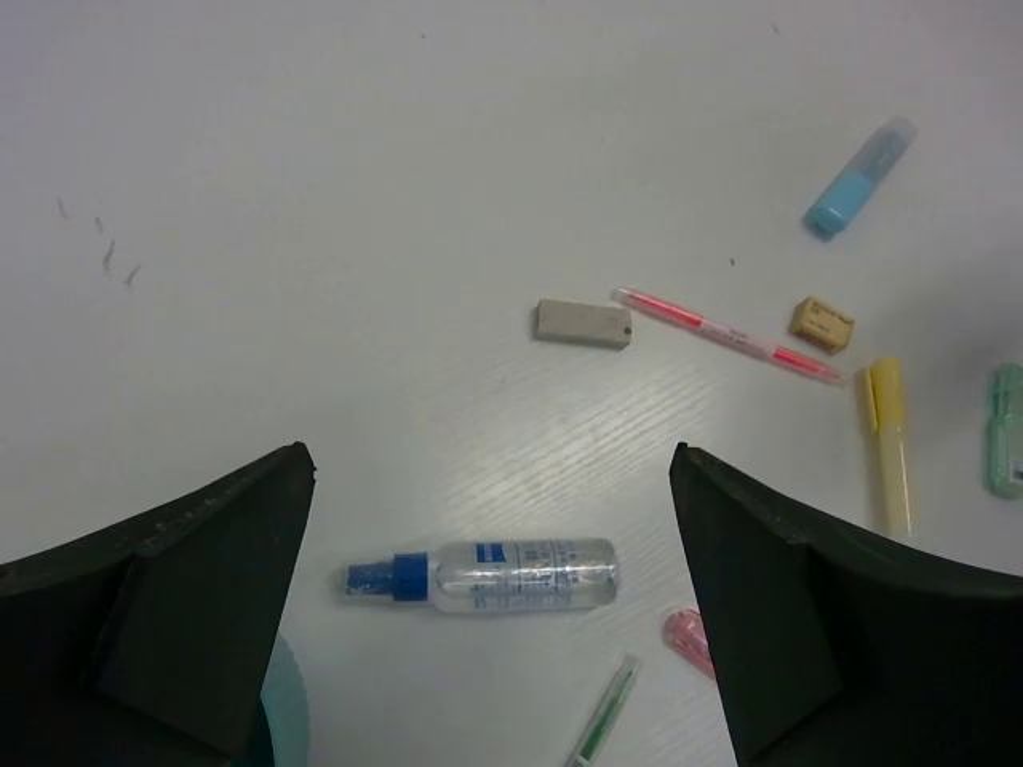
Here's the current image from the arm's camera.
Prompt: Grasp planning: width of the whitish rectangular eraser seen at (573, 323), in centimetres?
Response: Approximately 2.3 centimetres.

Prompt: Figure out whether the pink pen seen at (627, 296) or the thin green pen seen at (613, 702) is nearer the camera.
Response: The thin green pen is in front.

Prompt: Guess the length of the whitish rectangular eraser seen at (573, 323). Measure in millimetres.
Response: It's 54 millimetres long.

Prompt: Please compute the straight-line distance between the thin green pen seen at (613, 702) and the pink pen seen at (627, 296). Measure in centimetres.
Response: Around 22.3 centimetres.

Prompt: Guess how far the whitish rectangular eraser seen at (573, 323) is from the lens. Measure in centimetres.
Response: Around 36.0 centimetres.

